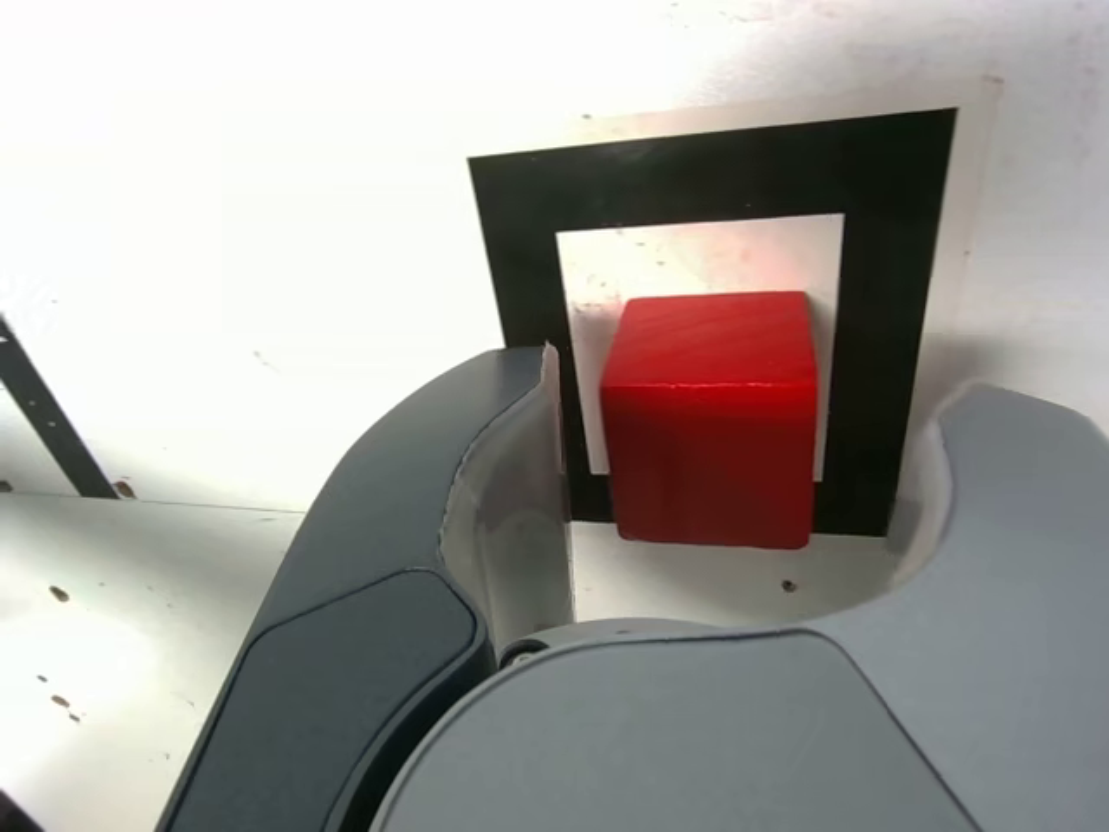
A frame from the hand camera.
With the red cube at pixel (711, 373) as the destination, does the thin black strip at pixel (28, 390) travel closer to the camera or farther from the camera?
closer
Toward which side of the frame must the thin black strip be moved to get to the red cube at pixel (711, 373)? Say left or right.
right
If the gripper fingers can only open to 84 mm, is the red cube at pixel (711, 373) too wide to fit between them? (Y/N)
N
